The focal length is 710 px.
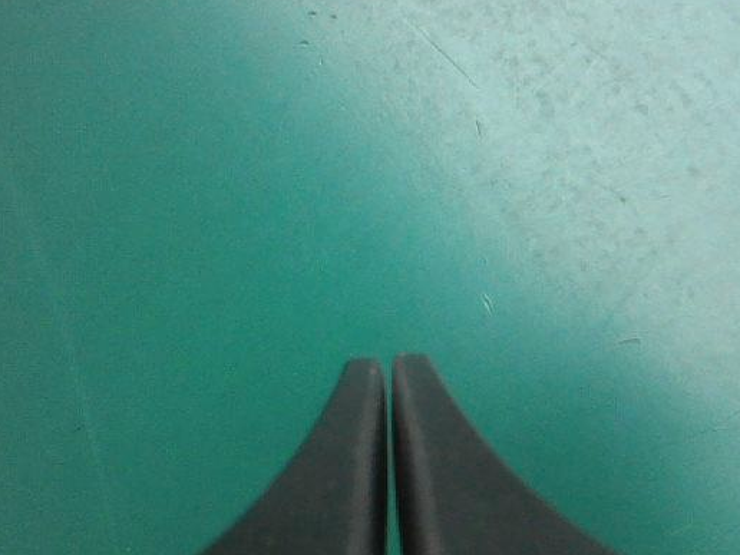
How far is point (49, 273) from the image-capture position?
1.133ft

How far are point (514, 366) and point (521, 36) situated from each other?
5.17 inches

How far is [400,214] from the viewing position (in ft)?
0.953

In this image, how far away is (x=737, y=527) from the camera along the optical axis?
0.801 ft

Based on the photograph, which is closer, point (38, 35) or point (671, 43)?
point (671, 43)

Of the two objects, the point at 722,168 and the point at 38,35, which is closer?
the point at 722,168

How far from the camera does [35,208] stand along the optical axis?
13.84 inches

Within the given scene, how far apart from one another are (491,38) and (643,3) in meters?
0.058

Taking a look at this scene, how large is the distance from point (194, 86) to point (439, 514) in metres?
0.292

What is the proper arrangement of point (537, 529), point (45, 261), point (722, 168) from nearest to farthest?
1. point (537, 529)
2. point (722, 168)
3. point (45, 261)

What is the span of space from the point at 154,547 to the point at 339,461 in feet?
0.856

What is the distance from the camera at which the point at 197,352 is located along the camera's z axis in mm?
315

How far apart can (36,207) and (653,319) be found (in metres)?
0.286

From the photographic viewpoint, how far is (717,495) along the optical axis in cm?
24.6

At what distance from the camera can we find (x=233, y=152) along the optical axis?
31.8cm

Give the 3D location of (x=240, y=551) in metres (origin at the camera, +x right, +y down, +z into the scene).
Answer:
(-0.012, 0.025, 0.069)

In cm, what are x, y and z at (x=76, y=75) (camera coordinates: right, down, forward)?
(-14.6, -10.1, 35.1)

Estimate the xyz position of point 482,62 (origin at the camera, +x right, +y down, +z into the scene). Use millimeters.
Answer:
(46, -88, 284)

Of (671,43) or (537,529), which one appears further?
(671,43)

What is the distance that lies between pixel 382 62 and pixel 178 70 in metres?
0.102

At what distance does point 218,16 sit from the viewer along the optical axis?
32.7 cm

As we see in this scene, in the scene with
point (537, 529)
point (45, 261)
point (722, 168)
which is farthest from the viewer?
point (45, 261)

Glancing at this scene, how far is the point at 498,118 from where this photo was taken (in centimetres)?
28.0
